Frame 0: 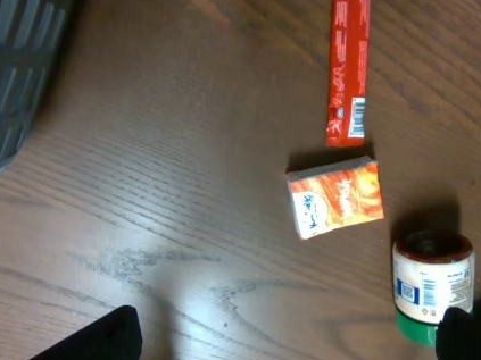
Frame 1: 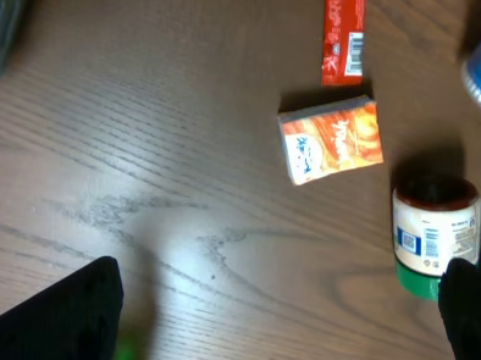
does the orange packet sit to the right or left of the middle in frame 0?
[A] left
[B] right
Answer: B
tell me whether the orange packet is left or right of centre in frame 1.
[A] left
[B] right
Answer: B
